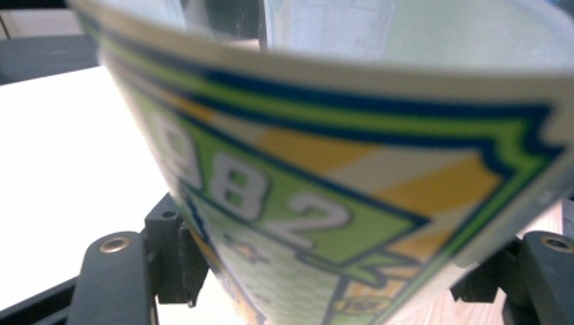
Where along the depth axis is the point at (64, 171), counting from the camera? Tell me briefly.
I'd estimate 10.8 in.
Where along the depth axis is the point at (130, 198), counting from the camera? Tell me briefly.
I'd estimate 10.3 in.
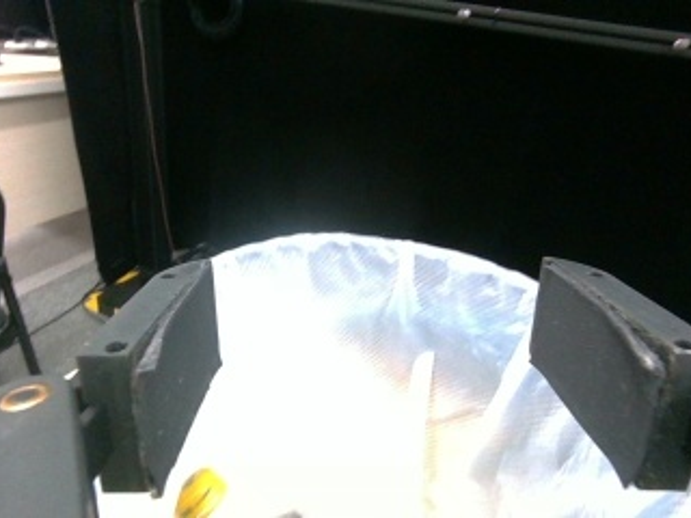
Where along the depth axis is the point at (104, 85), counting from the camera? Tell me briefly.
I'd estimate 51.1 in.
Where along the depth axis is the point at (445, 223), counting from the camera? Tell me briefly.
I'd estimate 51.4 in.
